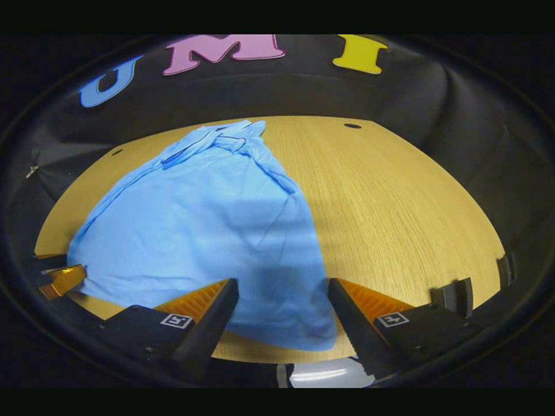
nearer the camera, pixel (361, 303) or pixel (327, 314) = Pixel (361, 303)
front-most of pixel (348, 185), pixel (188, 161) = Pixel (348, 185)
camera-to-pixel (198, 174) distance = 26.5 cm
real distance pixel (267, 137) to pixel (188, 161) = 19.1 cm
which farther pixel (308, 100) vs pixel (267, 137) = Pixel (308, 100)
